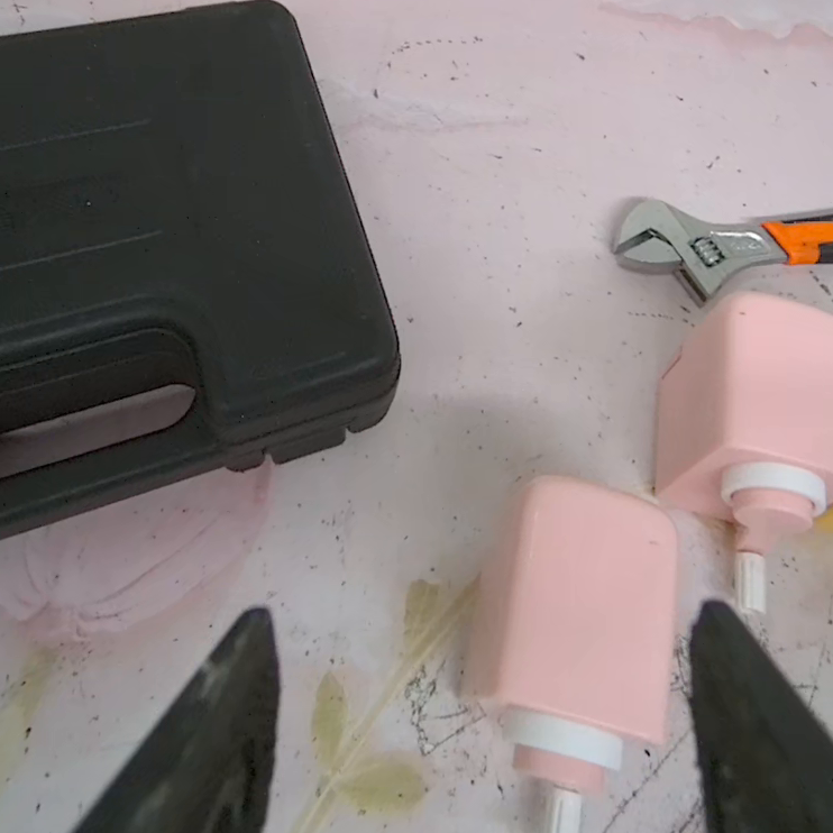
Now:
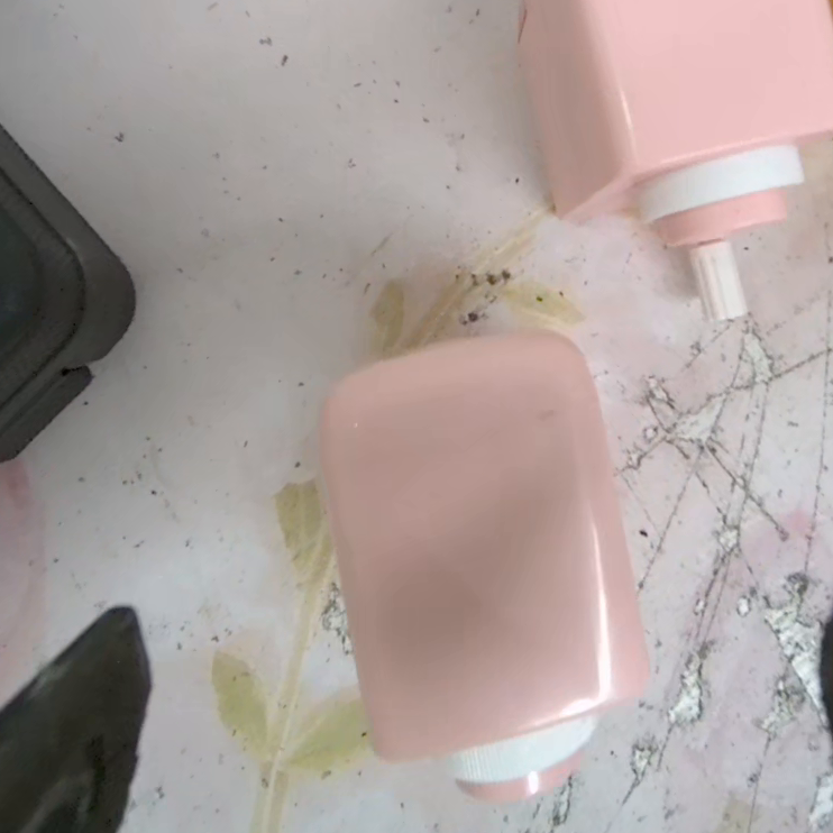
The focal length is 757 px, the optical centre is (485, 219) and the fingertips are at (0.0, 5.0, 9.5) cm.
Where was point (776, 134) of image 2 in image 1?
[815, 464]
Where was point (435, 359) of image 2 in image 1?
[597, 486]
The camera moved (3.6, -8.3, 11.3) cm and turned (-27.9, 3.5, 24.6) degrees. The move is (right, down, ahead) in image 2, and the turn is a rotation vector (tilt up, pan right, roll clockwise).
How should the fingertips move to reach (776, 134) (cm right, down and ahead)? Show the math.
Same point in image 1: (815, 464)
Lens distortion: small, but non-square pixels can throw off triangulation
Depth by eye ≈ 14.8 cm
Right of the camera = (x - centre x) * depth / focal length = (776 - 485) * 14.8 / 757 = 5.7 cm
Down from the camera = (y - centre y) * depth / focal length = (134 - 219) * 14.8 / 757 = -1.7 cm
From the fingertips = (right, down, depth) - fingertips = (5.7, -1.7, 14.8) - (0.0, 5.0, 9.5) = (5.7, -6.7, 5.3) cm
Between the fingers? no
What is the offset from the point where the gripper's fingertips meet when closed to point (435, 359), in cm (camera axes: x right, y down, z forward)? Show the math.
Same point in image 1: (597, 486)
Lens distortion: small
Without the rotation = (597, 486) rotated by (27.9, -3.5, -24.6) degrees = (567, 59)
Parallax in y = 59 - 359 = -300 px
Pixels from centre = 59 - 219 = -160 px
Depth = (focal length * move down - pixels from centre * move ahead) / parallax = (757 * (-8.3) - (-160) * 11.3) / (-300) = (-6283.1 - (-1808)) / (-300) = -4475.1 / (-300) = 14.9 cm
Right of the camera ≈ -1.0 cm
Down from the camera ≈ 2.6 cm
From the fingertips = (right, down, depth) - fingertips = (-1.0, 2.6, 14.9) - (0.0, 5.0, 9.5) = (-1.0, -2.4, 5.4) cm
Between the fingers? no
